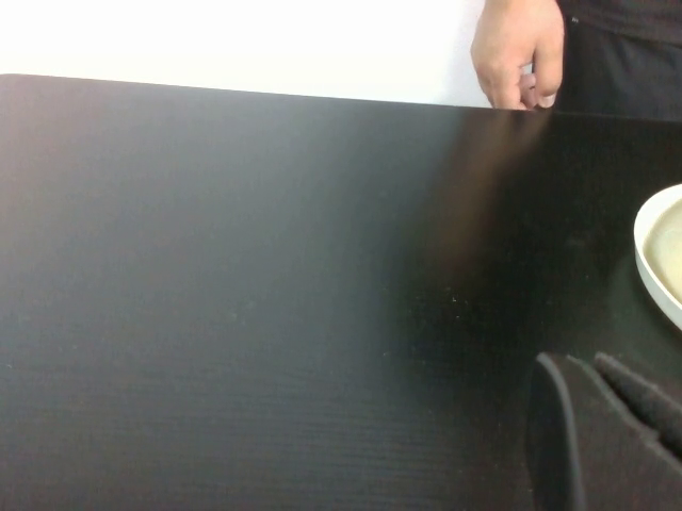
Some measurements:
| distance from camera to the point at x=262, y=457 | 302 millimetres |
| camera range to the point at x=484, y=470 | 301 millimetres |
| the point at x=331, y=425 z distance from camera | 317 millimetres |
